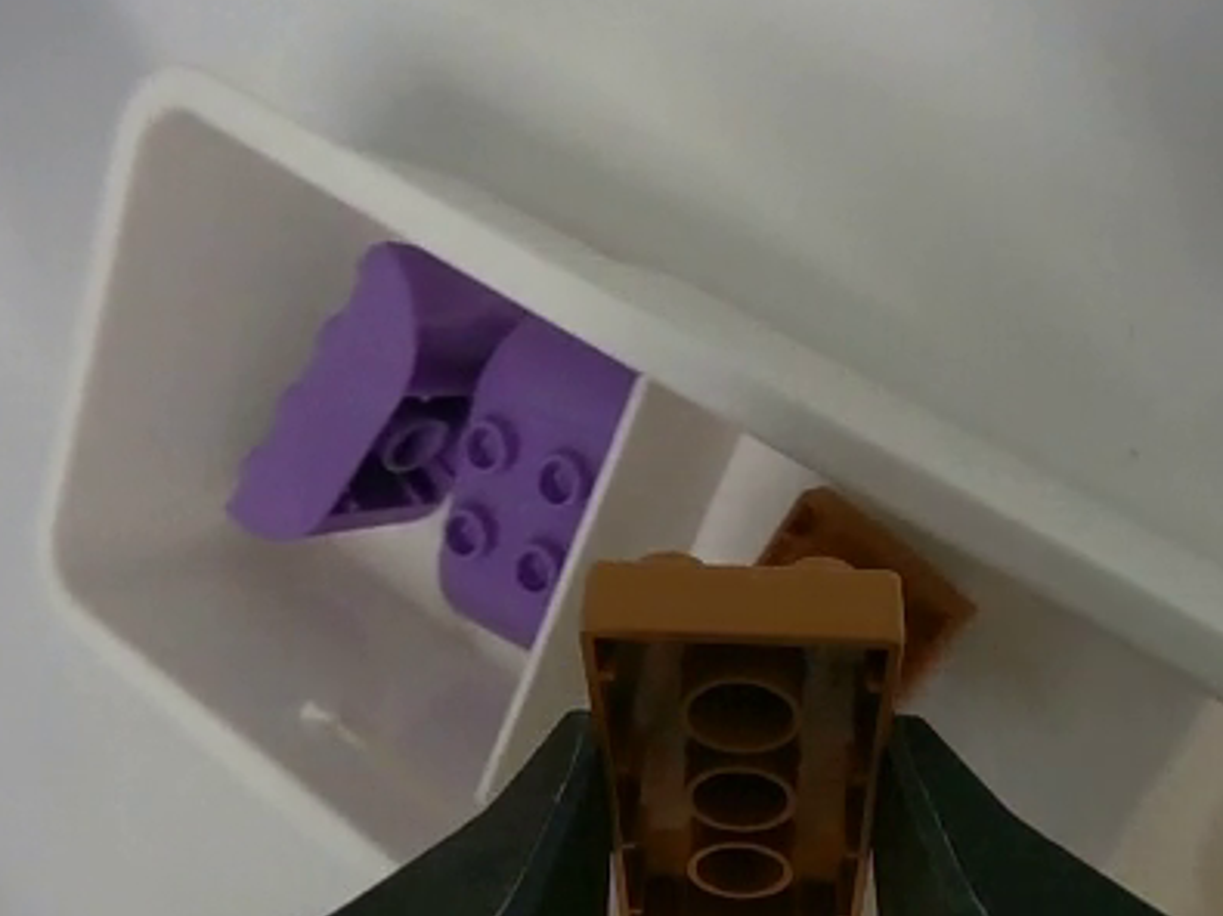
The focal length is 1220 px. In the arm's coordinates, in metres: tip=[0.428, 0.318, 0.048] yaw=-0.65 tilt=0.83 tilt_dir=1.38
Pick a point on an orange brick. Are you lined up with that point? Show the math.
Orange brick: pixel (747, 747)
Spot straight below the gripper: (745, 736)
Error right in the image: about 0.008 m
Error up in the image: about 0.004 m
Image right, in the arm's axes = (cos(yaw), sin(yaw)) = (cos(-0.65), sin(-0.65)) = (0.796, -0.605)
Image up, in the arm's axes = (-sin(yaw), cos(yaw)) = (0.605, 0.796)
Move = error right * image right + error up * image up = 0.008 * (0.796, -0.605) + 0.004 * (0.605, 0.796) = (0.009, -0.002) m
Target = tip + move = (0.428, 0.318) + (0.009, -0.002) = (0.437, 0.316) m
Distance to move = sqrt(0.009^2 + (-0.002)^2) = 0.009 m
Lined up (within 0.02 m)? 0.009 < 0.02, so yes
